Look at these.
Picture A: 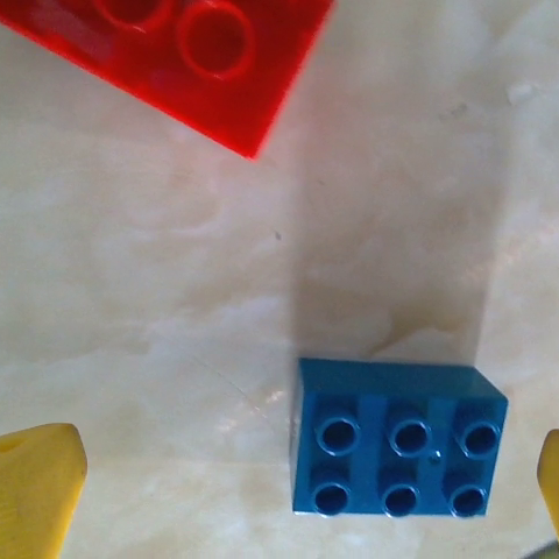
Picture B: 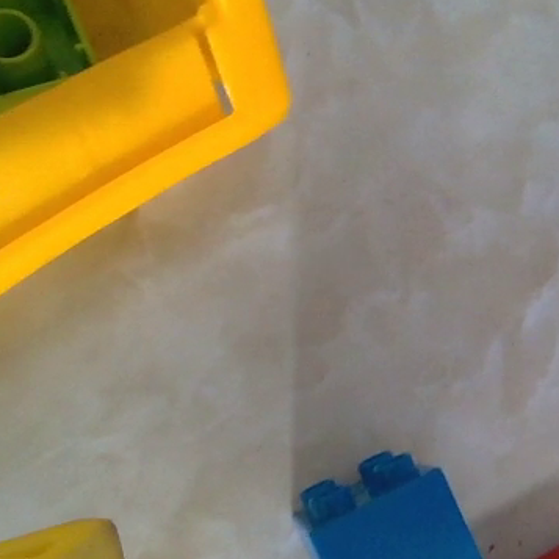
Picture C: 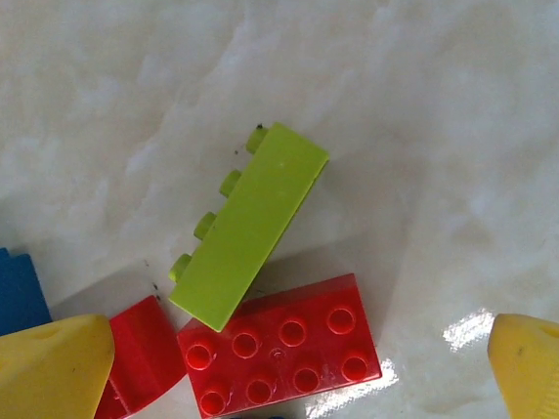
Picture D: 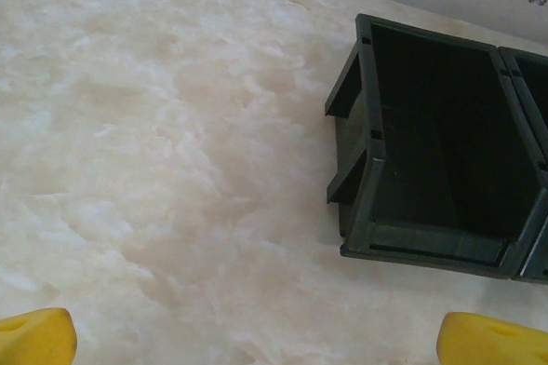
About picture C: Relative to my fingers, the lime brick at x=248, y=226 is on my left.
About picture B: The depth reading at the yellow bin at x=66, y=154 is 120 millimeters.
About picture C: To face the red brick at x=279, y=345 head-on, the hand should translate 7 millimeters left and 28 millimeters down.
